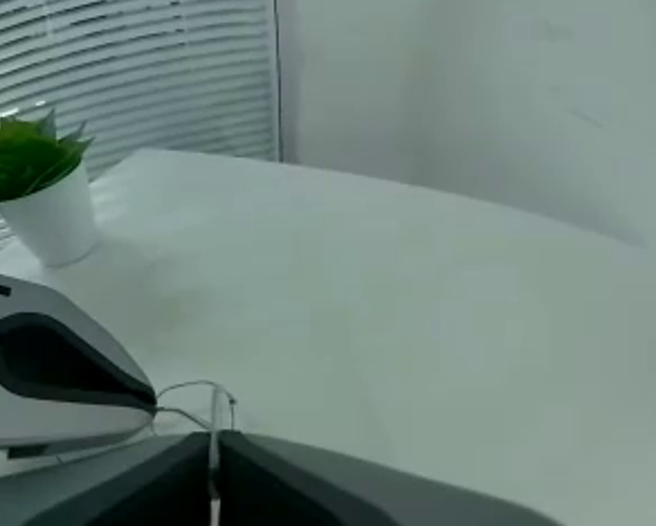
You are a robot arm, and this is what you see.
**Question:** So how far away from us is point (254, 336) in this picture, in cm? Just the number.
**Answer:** 26.3

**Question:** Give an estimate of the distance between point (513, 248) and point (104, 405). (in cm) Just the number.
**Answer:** 40.7

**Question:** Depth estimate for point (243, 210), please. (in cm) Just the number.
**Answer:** 39.2

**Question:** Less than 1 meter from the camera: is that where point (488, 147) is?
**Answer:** yes

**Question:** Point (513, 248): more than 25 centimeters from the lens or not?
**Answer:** yes

